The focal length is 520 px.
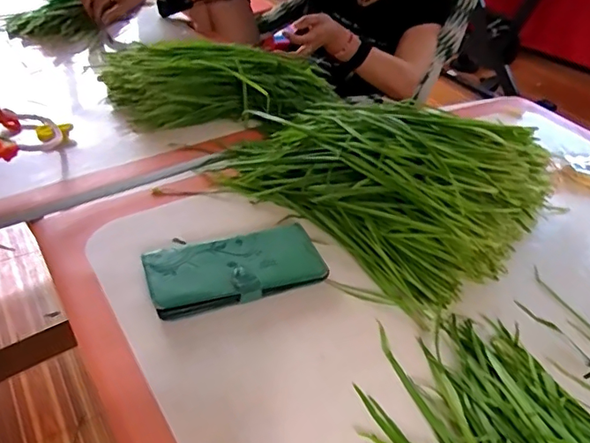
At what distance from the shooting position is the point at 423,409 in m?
0.40

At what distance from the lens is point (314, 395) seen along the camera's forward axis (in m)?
0.41

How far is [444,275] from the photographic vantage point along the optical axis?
493 mm

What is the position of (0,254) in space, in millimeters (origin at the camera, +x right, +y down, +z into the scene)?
(-796, 89, 1407)

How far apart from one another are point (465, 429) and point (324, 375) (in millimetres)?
111

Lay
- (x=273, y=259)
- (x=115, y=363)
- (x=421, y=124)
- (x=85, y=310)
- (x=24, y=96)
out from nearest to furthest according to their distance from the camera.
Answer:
1. (x=115, y=363)
2. (x=85, y=310)
3. (x=273, y=259)
4. (x=421, y=124)
5. (x=24, y=96)

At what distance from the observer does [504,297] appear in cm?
50.2

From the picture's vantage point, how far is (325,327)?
0.46m

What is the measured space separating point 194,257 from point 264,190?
13.1 centimetres

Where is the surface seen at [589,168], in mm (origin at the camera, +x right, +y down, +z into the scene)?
(389, -70, 687)

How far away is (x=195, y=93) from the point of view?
69.9cm

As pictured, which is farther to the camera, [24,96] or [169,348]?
[24,96]

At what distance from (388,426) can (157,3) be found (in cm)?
94.7

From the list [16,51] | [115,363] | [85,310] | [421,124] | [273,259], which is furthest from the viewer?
[16,51]

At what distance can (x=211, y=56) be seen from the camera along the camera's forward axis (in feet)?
2.35

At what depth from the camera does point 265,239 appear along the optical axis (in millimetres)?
515

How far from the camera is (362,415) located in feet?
1.29

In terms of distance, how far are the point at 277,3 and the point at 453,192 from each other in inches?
40.23

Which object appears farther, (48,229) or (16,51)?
(16,51)

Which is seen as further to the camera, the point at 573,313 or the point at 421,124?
the point at 421,124

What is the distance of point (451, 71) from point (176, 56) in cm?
210.4

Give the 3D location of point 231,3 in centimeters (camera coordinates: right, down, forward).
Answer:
(-13.7, -46.9, 112.4)

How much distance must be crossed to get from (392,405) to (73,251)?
12.73 inches
